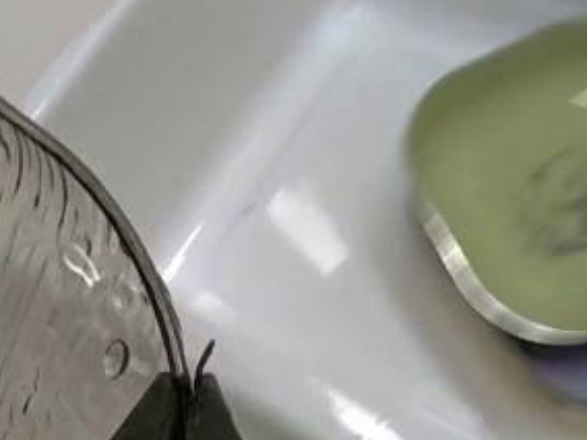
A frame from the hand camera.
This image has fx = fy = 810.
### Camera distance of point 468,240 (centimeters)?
38.0 cm.

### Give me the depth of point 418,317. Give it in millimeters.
442 mm.

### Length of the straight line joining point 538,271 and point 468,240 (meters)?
0.034 m.

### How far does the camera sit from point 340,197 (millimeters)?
484 mm.

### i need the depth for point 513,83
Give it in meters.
0.409 m.

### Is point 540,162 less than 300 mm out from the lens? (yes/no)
No.

